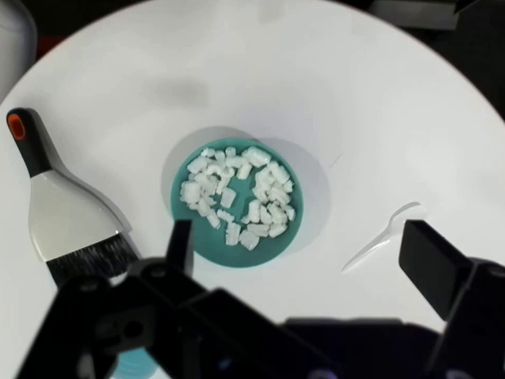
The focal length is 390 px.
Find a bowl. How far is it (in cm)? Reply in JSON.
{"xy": [228, 256], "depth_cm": 57.2}
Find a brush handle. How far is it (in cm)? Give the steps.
Pixel: (22, 127)
Endpoints: (16, 108), (41, 172)
Size in the image = √((41 − 16)² + (172 − 108)²) = 69 px
Actual size ≈ 9.5 cm
Depth = focal length × actual size ÷ size in the image = 390 × 9.5 ÷ 69 = 53.7 cm
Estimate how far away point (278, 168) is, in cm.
53.1
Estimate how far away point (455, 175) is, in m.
0.519
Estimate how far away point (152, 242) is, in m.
0.588
